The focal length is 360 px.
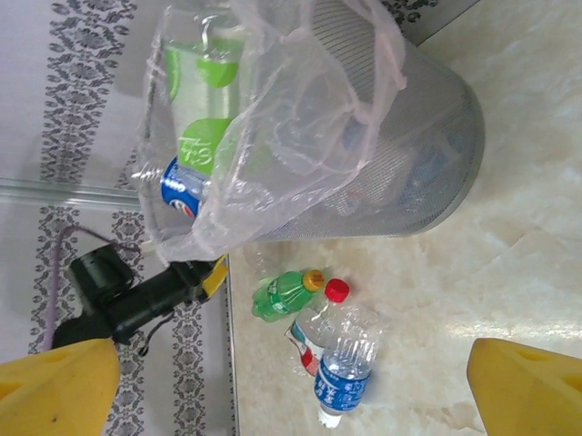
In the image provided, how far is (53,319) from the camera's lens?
687mm

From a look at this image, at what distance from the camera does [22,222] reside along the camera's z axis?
696mm

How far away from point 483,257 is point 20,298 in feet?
2.55

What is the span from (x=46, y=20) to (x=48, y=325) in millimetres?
561

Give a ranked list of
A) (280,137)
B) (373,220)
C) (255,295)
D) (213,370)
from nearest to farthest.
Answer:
1. (280,137)
2. (373,220)
3. (255,295)
4. (213,370)

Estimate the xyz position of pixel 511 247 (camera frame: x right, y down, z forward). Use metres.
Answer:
(0.210, 0.024, 0.338)

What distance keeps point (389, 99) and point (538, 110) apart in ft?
0.61

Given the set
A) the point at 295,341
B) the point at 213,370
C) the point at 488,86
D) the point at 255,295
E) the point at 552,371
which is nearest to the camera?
the point at 552,371

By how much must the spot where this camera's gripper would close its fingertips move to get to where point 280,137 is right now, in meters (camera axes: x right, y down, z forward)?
(-0.006, -0.080, 0.097)

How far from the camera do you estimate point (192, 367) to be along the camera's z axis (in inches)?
32.14

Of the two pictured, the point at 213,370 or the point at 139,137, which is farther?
the point at 213,370

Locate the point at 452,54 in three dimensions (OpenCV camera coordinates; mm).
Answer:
(182, -190, 400)

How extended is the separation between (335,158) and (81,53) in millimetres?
365

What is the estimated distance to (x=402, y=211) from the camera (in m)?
0.34

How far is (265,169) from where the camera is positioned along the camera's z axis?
0.651ft

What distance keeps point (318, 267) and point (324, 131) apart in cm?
38.7

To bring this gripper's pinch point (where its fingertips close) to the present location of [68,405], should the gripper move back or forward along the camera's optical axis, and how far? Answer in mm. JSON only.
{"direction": "back", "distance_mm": 19}

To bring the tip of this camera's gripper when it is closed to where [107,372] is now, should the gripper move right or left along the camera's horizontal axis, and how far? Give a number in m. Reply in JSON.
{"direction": "left", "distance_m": 0.047}

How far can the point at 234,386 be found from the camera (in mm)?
794

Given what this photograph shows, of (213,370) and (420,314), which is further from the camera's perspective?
(213,370)

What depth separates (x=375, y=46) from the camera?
0.717ft

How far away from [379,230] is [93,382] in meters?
0.31

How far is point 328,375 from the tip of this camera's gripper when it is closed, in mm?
386

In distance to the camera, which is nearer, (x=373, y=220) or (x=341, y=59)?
(x=341, y=59)

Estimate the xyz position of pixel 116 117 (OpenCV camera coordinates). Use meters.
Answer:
(-0.262, -0.157, 0.534)

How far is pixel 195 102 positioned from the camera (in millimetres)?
206

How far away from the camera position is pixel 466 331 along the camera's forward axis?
0.37 metres
